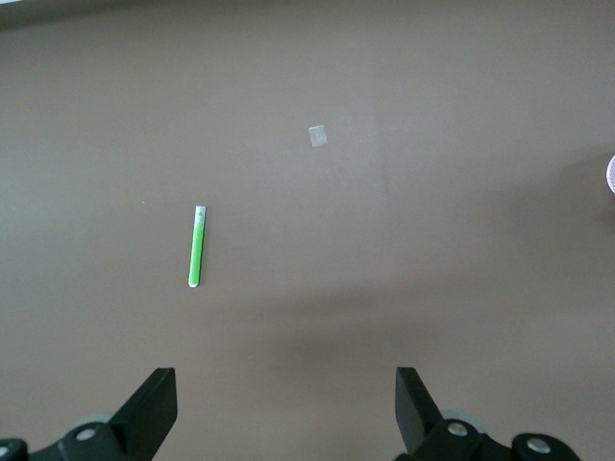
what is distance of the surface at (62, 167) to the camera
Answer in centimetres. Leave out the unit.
61.3
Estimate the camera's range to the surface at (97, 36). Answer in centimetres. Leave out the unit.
59.4
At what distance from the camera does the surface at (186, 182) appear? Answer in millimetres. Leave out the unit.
598
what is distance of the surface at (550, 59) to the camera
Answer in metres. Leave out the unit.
0.544
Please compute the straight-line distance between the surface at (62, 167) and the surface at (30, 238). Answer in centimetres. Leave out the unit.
13.5
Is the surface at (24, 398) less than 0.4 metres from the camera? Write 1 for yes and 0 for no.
0
